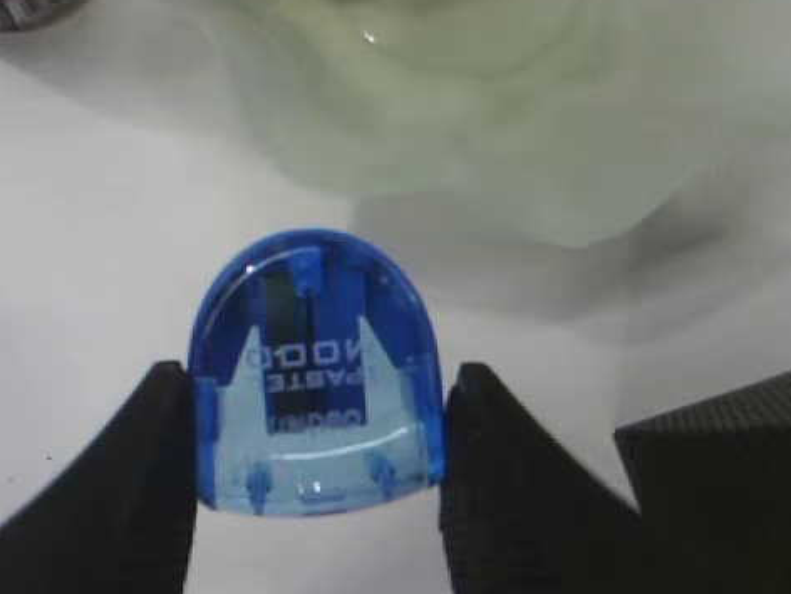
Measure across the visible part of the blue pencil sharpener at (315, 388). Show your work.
Actual span ≈ 4.0 cm
Endpoints: (300, 230), (327, 514)
Span in the image = sqrt((327 - 300)^2 + (514 - 230)^2) = 285 px
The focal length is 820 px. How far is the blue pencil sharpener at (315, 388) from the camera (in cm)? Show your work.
Distance = focal length * actual span / span in the image = 820 * 4.0 / 285 = 11.5 cm
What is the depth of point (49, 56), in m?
0.257
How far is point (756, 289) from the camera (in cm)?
26.0
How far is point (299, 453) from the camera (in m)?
0.115
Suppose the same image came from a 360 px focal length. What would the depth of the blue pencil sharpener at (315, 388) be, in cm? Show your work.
Distance = focal length * actual span / span in the image = 360 * 4.0 / 285 = 5.1 cm
